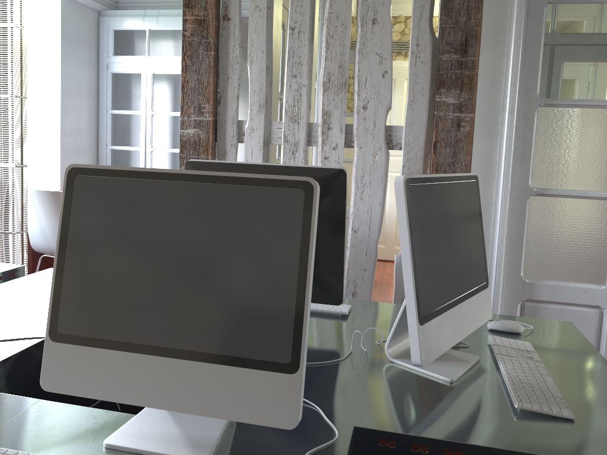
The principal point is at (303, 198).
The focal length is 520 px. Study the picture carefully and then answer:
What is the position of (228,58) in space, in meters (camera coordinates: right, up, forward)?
(-0.38, 0.72, 2.68)

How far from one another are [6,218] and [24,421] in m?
2.44

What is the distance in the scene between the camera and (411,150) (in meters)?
2.54

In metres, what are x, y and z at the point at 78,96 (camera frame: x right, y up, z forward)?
(-2.57, 1.16, 6.00)

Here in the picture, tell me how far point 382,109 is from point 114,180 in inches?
70.5

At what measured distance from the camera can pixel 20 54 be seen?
3033mm

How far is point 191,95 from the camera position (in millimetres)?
2700

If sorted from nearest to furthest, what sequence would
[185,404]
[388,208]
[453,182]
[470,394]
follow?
[185,404], [470,394], [453,182], [388,208]

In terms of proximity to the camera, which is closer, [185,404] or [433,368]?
[185,404]

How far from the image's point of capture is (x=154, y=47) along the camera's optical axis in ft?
21.4

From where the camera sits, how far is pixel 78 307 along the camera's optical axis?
953mm

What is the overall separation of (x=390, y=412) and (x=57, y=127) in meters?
5.61

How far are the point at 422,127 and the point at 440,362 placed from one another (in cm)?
142

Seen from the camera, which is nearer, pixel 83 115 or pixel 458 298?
pixel 458 298

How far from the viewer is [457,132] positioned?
2440mm

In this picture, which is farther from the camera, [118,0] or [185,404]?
[118,0]

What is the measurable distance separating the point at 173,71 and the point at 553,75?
467cm

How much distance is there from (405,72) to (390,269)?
2.20m

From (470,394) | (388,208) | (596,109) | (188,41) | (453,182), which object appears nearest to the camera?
(470,394)

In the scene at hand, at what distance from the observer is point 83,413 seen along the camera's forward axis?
1.02 m

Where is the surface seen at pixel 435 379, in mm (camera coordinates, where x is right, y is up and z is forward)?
(314, -431, 1248)

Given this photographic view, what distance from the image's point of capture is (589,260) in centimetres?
243

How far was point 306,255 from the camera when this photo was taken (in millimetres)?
879
